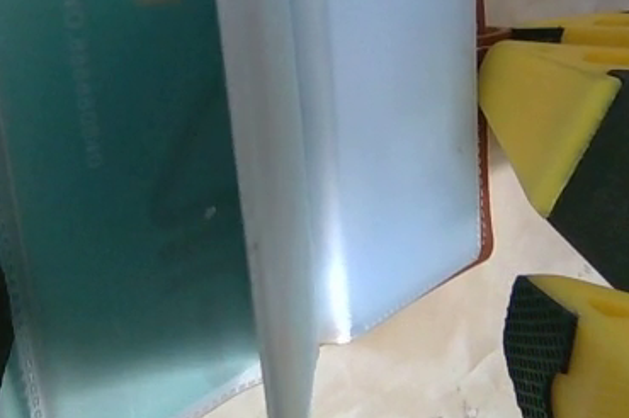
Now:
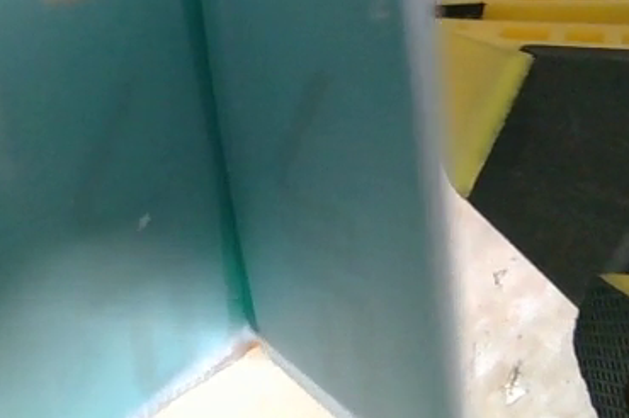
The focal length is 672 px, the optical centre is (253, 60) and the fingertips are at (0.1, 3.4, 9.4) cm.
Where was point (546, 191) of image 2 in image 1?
out of view
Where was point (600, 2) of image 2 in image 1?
out of view
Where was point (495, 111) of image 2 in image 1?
[579, 133]
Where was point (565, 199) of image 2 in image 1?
out of view
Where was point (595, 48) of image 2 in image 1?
out of view
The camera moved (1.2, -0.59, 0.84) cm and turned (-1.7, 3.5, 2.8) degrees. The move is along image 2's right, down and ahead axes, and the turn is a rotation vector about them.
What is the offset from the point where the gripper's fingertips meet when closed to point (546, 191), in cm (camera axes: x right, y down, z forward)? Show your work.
Same point in image 1: out of view, so can't triangulate
Depth by eye ≈ 13.4 cm
Right of the camera = (x - centre x) × depth / focal length = (546 - 253) × 13.4 / 672 = 5.8 cm
Down from the camera = (y - centre y) × depth / focal length = (191 - 60) × 13.4 / 672 = 2.6 cm
Offset = (right, down, depth) - fingertips = (5.8, 2.6, 13.4) - (0.1, 3.4, 9.4) = (5.7, -0.8, 4.0) cm
Is that point where the fingertips would close? no
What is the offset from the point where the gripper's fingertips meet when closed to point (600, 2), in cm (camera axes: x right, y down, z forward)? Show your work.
Same point in image 1: out of view, so can't triangulate
Depth by eye ≈ 16.0 cm
Right of the camera = (x - centre x) × depth / focal length = (600 - 253) × 16.0 / 672 = 8.3 cm
Down from the camera = (y - centre y) × depth / focal length = (2 - 60) × 16.0 / 672 = -1.4 cm
Offset = (right, down, depth) - fingertips = (8.3, -1.4, 16.0) - (0.1, 3.4, 9.4) = (8.2, -4.8, 6.6) cm
Is that point where the fingertips would close? no
